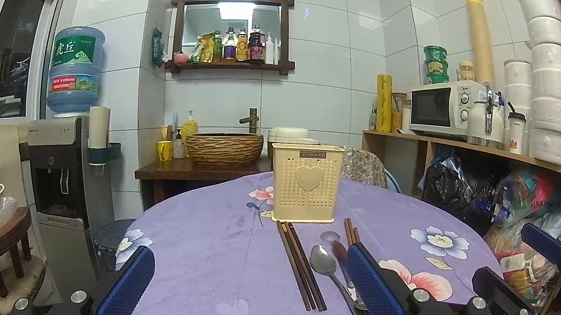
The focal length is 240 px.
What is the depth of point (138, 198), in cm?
107.1
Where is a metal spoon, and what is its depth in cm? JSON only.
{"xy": [323, 261], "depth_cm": 31.3}
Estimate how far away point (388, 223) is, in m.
0.46
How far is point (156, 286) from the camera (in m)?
0.26
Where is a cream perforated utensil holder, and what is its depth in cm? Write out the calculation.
Position in the image: (304, 184)
Edges: (274, 182), (338, 185)
Size in the image = sqrt((338 - 274)**2 + (185 - 182)**2) = 64 px
Actual size ~ 13.1 cm
Distance from the camera = focal length * actual size / size in the image = 240 * 13.1 / 64 = 49.1 cm
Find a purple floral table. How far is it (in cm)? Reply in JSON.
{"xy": [210, 267], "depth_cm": 31.8}
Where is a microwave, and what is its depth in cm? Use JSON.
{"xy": [444, 108], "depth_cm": 79.3}
